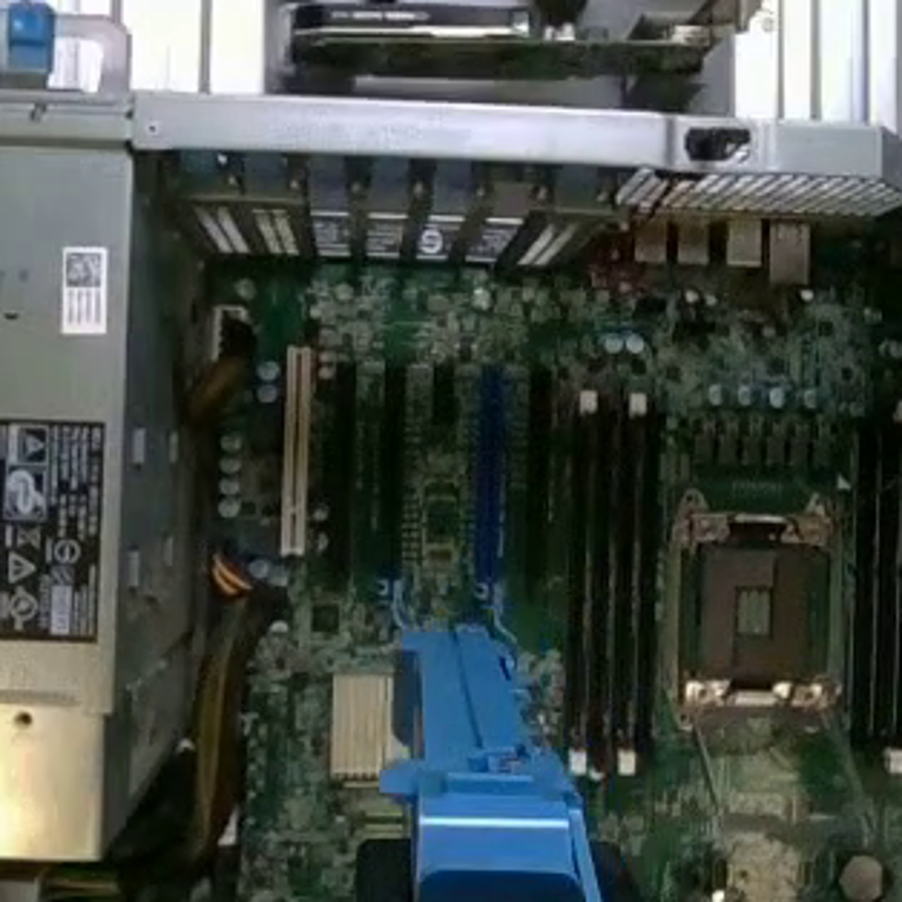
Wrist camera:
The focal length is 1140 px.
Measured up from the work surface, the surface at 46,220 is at 6.3 in.
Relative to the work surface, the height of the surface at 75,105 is 6.3 in.
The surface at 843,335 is 0.0 in above the work surface.
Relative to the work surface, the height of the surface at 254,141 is 6.3 in.
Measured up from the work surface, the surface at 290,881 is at 0.0 in.
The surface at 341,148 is 6.3 in above the work surface.
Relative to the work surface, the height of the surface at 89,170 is 6.3 in.
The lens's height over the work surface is 19.1 in.
